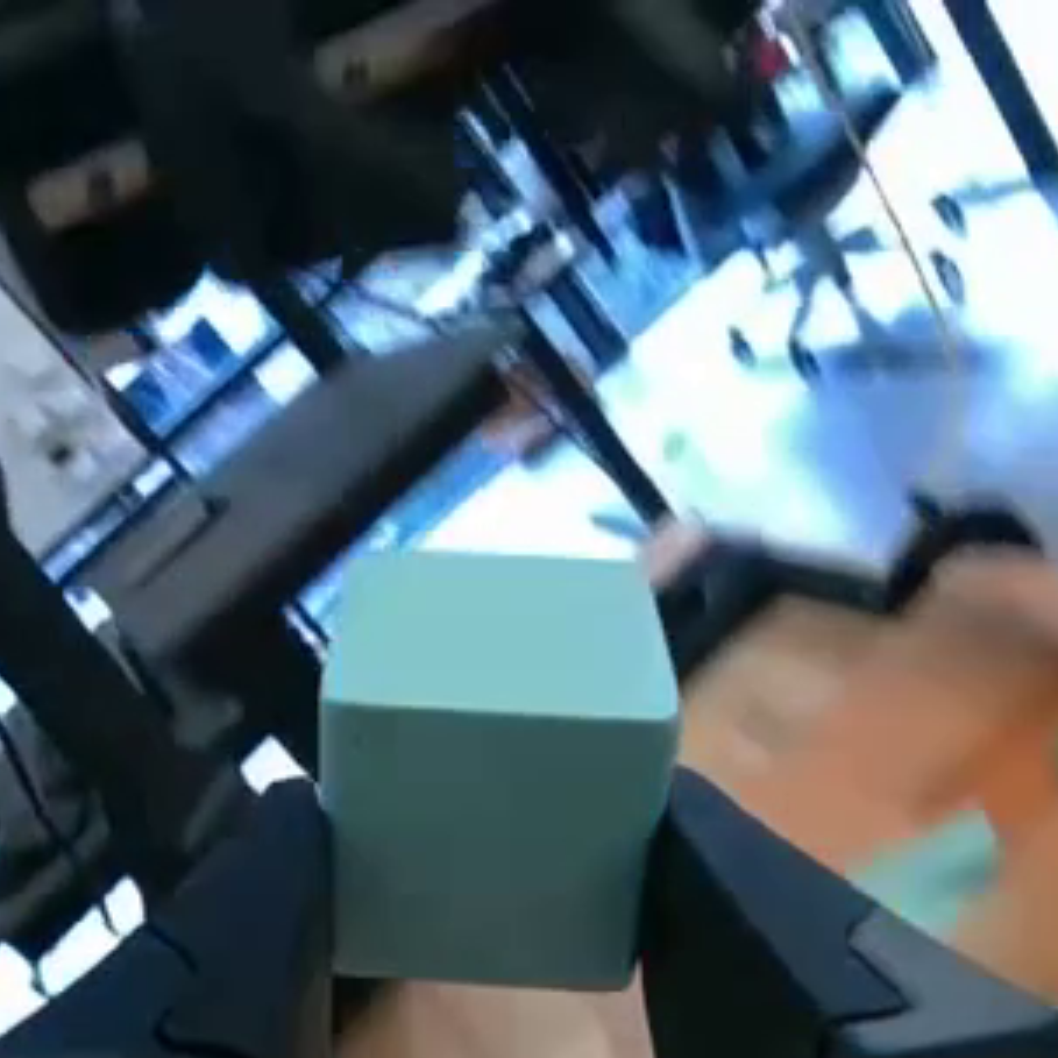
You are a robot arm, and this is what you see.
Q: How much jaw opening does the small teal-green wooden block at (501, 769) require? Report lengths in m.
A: 0.028 m
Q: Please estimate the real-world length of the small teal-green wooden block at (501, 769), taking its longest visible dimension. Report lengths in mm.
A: 41 mm
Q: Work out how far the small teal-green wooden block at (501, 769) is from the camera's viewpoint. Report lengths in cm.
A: 9.3 cm
